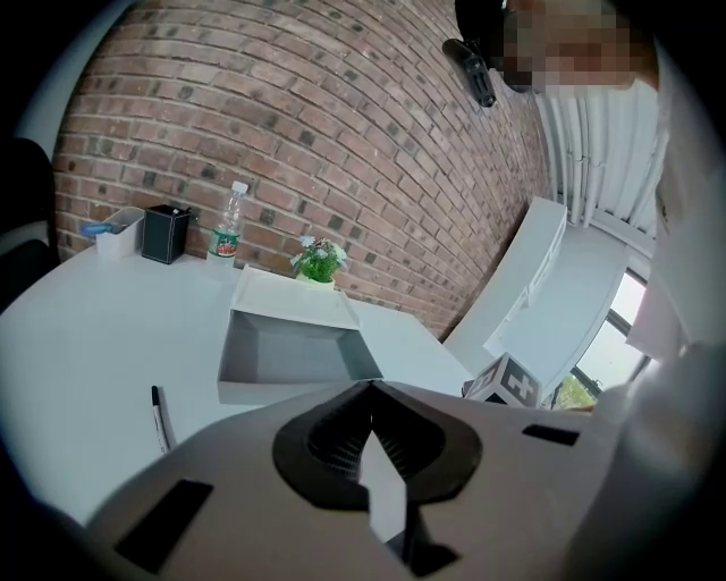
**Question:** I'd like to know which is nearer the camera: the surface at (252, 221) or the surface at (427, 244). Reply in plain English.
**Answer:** Of the surface at (252, 221) and the surface at (427, 244), the shallower in depth is the surface at (252, 221).

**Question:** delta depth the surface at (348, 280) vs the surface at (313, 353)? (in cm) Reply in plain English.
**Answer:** The offset in depth of the surface at (348, 280) relative to the surface at (313, 353) is 33.9 cm.

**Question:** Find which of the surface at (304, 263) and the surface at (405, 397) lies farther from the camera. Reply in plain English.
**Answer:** Comparing the surface at (405, 397) and the surface at (304, 263), the more distant object is the surface at (304, 263).

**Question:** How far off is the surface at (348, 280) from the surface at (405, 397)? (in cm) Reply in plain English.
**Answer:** The surface at (405, 397) and the surface at (348, 280) sit about 58.2 cm from each other.

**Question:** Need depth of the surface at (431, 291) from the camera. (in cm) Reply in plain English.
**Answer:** From the lens, the surface at (431, 291) is about 92.1 cm away.

